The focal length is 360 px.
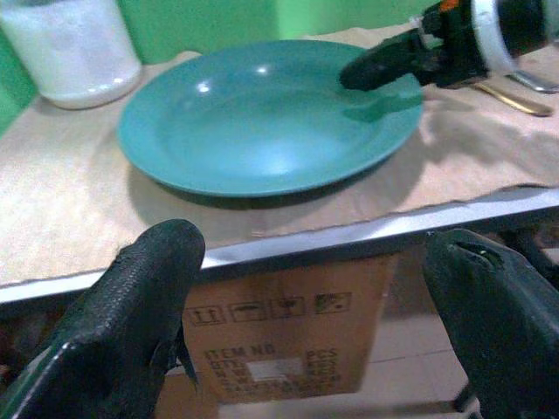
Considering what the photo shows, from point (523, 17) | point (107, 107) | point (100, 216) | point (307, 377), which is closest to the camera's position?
point (523, 17)

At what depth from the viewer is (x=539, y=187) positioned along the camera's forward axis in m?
0.238

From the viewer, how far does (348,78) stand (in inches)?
11.60

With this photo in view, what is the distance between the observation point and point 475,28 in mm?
222

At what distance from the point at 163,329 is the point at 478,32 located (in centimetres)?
24.9

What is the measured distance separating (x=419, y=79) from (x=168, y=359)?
270 mm

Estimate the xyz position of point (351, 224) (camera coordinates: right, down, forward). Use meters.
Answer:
(0.045, 0.010, 0.232)

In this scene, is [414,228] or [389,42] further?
[389,42]

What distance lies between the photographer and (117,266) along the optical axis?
71 millimetres

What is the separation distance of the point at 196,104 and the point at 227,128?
5.3 cm

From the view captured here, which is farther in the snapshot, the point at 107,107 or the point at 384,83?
the point at 107,107

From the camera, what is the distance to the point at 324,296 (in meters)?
0.443

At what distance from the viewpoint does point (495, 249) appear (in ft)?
0.261

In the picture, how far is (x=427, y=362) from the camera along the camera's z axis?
82.9cm

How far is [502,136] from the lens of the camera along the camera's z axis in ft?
0.911

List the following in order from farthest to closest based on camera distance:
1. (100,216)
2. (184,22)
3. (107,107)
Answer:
(184,22), (107,107), (100,216)

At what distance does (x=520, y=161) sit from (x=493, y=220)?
6.1 centimetres

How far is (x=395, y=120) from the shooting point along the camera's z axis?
267 mm

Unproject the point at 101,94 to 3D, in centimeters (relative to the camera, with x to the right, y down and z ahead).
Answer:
(-20.0, -12.6, 39.3)

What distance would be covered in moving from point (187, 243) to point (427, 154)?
0.229 meters

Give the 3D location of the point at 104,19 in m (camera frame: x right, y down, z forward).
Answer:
(-0.185, -0.197, 0.369)

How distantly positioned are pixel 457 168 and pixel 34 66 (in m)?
0.422

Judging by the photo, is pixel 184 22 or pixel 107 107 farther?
pixel 184 22
